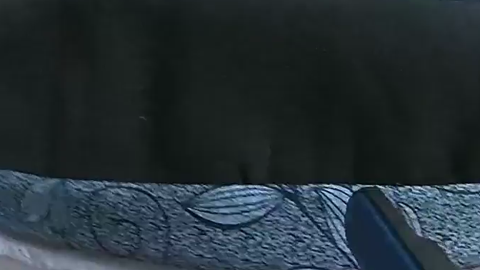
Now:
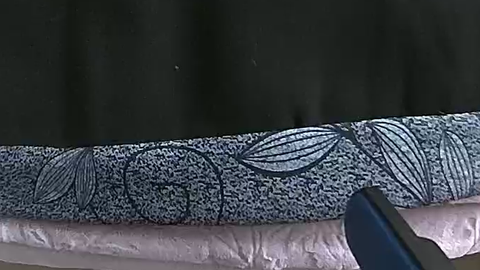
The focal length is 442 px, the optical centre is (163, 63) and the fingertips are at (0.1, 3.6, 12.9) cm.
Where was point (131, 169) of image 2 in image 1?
[94, 203]
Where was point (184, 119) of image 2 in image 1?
[144, 164]
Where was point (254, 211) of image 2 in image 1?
[195, 257]
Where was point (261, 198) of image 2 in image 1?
[202, 246]
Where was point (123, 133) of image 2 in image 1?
[92, 171]
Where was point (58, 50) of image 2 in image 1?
[49, 91]
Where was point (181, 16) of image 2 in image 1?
[150, 70]
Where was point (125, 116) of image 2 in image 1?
[95, 155]
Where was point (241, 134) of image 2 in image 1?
[189, 184]
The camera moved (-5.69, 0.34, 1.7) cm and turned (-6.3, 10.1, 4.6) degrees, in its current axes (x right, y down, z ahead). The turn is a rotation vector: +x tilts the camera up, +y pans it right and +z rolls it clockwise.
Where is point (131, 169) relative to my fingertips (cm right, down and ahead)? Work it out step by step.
Same point in image 1: (94, 203)
Lens distortion: small
Without the rotation = (94, 203) rotated by (6.3, -10.1, -4.6) degrees = (24, 164)
Disparity in x = 24 - 131 = -107 px
Pixels from centre = 24 - 163 = -139 px
Depth = (focal length × move right - pixels from centre × move ahead) / disparity = (442 × (-5.69) - (-139) × 1.7) / (-107) = (-2514.98 - (-236.3)) / (-107) = -2278.68 / (-107) = 21.3 cm
Right of the camera = (x - centre x) × depth / focal length = (131 - 163) × 21.3 / 442 = -1.5 cm
Down from the camera = (y - centre y) × depth / focal length = (169 - 63) × 21.3 / 442 = 5.1 cm
From the fingertips = (right, down, depth) - fingertips = (-1.5, 5.1, 21.3) - (0.1, 3.6, 12.9) = (-1.6, 1.5, 8.4) cm
Between the fingers? no
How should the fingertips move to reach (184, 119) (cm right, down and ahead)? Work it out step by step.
Same point in image 1: (144, 164)
Lens distortion: small
Without the rotation = (144, 164) rotated by (6.3, -10.1, -4.6) degrees = (72, 120)
Disparity in x = 72 - 184 = -112 px
Pixels from centre = 72 - 163 = -91 px
Depth = (focal length × move right - pixels from centre × move ahead) / disparity = (442 × (-5.69) - (-91) × 1.7) / (-112) = (-2514.98 - (-154.7)) / (-112) = -2360.28 / (-112) = 21.1 cm
Right of the camera = (x - centre x) × depth / focal length = (184 - 163) × 21.1 / 442 = 1.0 cm
Down from the camera = (y - centre y) × depth / focal length = (119 - 63) × 21.1 / 442 = 2.7 cm
From the fingertips = (right, down, depth) - fingertips = (1.0, 2.7, 21.1) - (0.1, 3.6, 12.9) = (0.9, -0.9, 8.2) cm
Between the fingers? no
